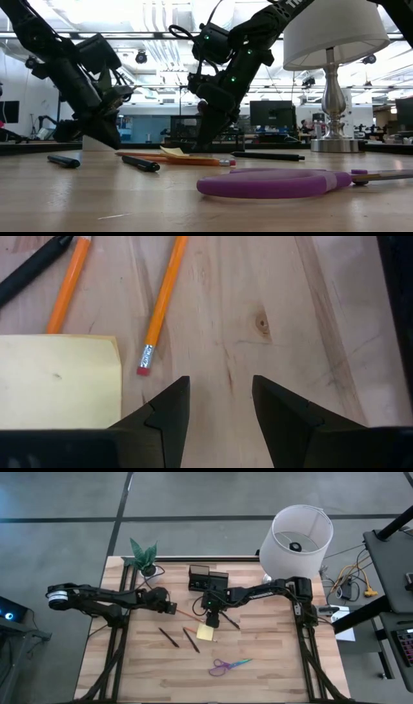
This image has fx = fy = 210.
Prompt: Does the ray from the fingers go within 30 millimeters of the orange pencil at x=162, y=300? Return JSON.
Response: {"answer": false}

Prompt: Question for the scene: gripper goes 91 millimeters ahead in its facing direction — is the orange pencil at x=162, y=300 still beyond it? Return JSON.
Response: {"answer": false}

